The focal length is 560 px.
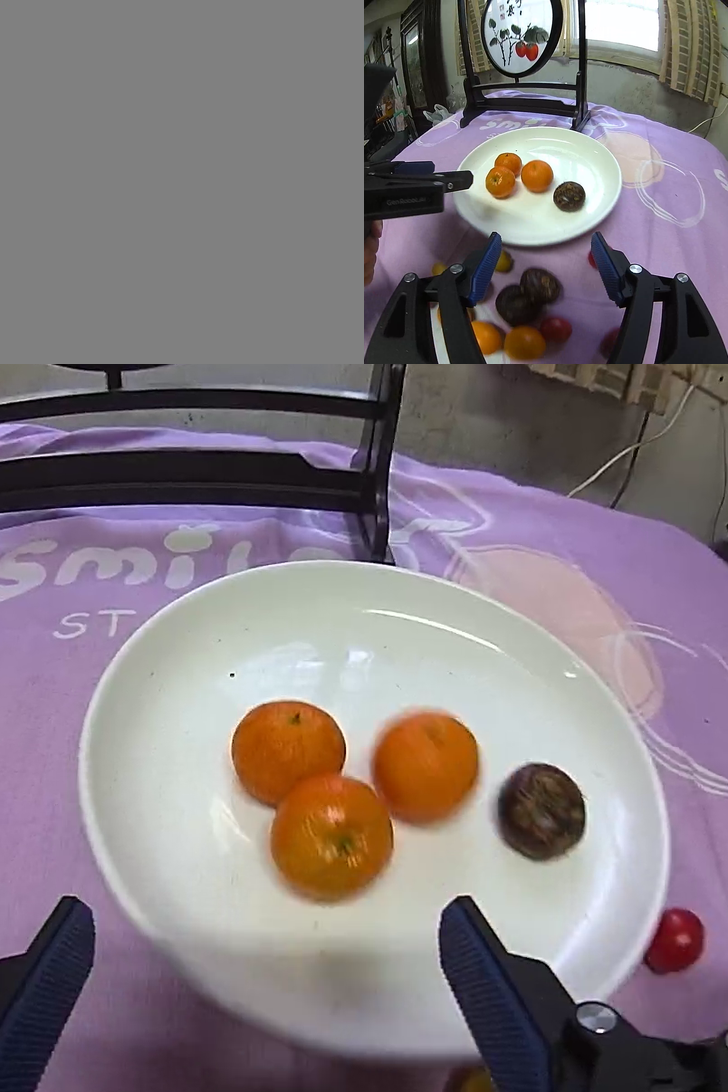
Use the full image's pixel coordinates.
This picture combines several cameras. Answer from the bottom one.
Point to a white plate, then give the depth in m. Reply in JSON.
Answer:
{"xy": [183, 675], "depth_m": 0.248}

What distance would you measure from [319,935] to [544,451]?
3.430 feet

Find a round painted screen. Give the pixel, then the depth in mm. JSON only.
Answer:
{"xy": [130, 466], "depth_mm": 318}

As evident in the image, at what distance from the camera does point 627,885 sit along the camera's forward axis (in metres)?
0.212

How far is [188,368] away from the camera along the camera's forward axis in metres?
0.762

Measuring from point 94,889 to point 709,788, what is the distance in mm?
326

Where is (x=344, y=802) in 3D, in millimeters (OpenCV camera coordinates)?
(-6, 25, 184)

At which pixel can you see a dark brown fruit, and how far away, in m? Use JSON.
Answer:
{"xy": [541, 810], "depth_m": 0.222}

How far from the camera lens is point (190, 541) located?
337mm

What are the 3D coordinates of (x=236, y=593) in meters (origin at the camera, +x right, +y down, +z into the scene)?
(-0.064, -0.069, 0.273)

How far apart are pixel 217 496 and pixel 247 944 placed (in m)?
0.286

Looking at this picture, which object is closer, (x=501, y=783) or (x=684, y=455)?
(x=501, y=783)

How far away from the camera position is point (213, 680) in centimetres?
25.8

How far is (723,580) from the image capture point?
1.575 feet

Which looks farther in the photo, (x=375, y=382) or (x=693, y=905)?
(x=375, y=382)

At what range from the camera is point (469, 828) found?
235 mm

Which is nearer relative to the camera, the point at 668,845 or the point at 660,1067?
the point at 660,1067

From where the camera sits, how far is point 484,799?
0.809 feet

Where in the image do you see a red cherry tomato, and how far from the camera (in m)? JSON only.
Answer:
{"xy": [675, 940], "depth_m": 0.203}

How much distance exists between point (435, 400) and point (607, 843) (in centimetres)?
89.7

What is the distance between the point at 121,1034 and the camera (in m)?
0.153
